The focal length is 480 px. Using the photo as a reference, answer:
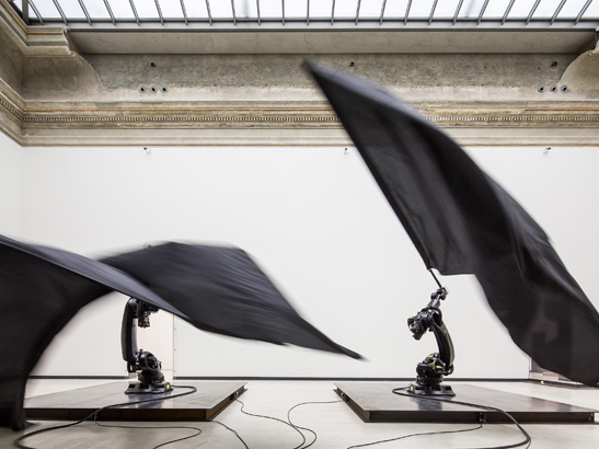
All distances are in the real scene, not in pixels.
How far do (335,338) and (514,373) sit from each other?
410cm

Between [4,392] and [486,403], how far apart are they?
4.55 metres

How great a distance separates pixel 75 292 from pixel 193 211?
805 centimetres

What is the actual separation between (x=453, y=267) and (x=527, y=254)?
68 centimetres

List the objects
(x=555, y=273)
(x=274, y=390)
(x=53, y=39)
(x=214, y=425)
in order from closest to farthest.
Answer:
(x=555, y=273), (x=214, y=425), (x=274, y=390), (x=53, y=39)

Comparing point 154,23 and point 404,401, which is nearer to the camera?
point 404,401

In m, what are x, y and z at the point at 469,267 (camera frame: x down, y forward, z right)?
(0.27, 3.00, 1.05)

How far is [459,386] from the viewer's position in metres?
7.30

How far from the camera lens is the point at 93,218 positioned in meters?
11.5

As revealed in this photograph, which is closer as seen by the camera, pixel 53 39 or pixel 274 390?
pixel 274 390

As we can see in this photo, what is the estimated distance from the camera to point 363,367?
10861 mm

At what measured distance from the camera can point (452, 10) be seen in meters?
11.3

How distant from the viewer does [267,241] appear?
11.4 m

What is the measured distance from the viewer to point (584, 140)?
11964mm

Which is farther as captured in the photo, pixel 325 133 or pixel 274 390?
pixel 325 133

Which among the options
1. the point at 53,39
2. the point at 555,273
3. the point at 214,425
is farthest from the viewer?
the point at 53,39

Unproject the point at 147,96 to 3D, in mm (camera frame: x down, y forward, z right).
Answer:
(-3172, 11957, -3786)

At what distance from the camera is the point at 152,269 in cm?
338

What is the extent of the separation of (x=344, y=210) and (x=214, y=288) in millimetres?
8894

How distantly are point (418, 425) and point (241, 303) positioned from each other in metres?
2.66

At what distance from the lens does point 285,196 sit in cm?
1166

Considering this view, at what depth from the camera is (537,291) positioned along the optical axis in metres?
2.64

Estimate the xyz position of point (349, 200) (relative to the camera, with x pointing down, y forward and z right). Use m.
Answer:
(-0.57, 11.69, 1.22)
